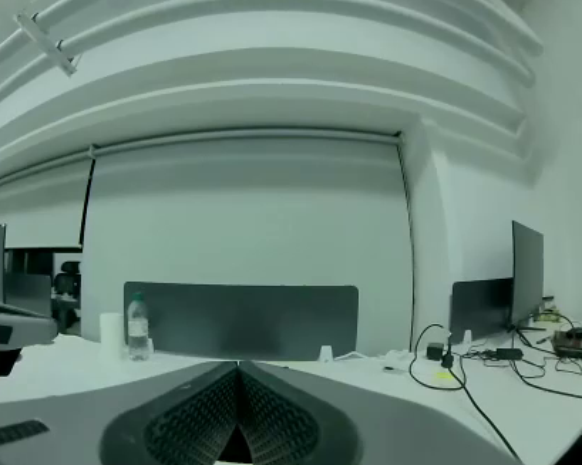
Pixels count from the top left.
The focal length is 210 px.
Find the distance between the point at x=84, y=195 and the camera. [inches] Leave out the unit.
35.2
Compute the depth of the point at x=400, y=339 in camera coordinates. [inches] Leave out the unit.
37.4
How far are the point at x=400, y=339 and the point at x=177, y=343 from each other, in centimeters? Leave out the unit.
99.4
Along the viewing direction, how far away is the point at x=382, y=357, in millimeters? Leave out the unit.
675
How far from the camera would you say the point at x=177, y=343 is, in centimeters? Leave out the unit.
58.6
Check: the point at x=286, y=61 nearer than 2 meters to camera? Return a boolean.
true
